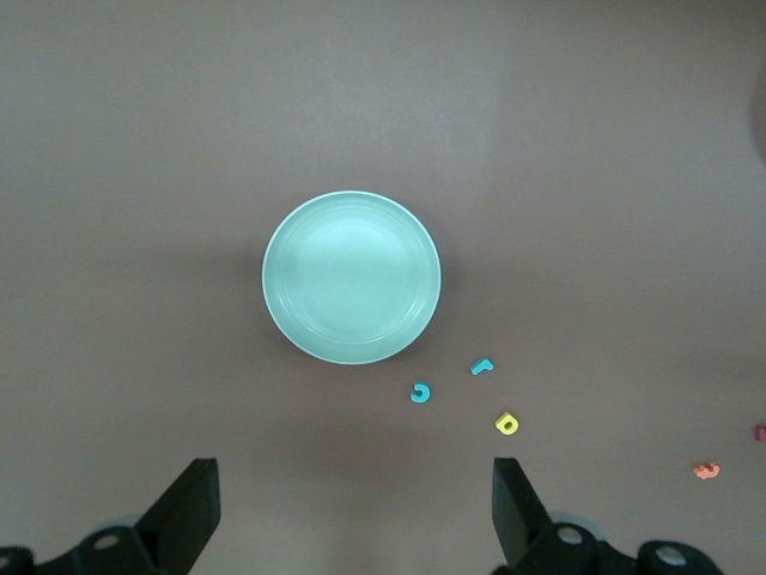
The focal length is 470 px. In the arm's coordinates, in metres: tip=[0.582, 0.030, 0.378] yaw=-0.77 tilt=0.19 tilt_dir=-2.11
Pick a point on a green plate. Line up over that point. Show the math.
Green plate: pixel (352, 270)
Spot straight below the gripper: (362, 258)
Offset right in the picture ≈ -0.012 m
Offset up in the picture ≈ -0.013 m
Picture right, in the arm's axes = (cos(yaw), sin(yaw)) = (cos(-0.77), sin(-0.77)) = (0.718, -0.696)
Picture up, in the arm's axes = (-sin(yaw), cos(yaw)) = (0.696, 0.718)
Move = offset right × picture right + offset up × picture up = -0.012 × (0.718, -0.696) + (-0.013) × (0.696, 0.718) = (-0.018, -0.001) m
Target = tip + move = (0.582, 0.030) + (-0.018, -0.001) = (0.564, 0.029) m
Distance to move = √((-0.018)² + (-0.001)²) = 0.018 m
Lined up already (within 0.02 m)? 0.018 < 0.02, so yes
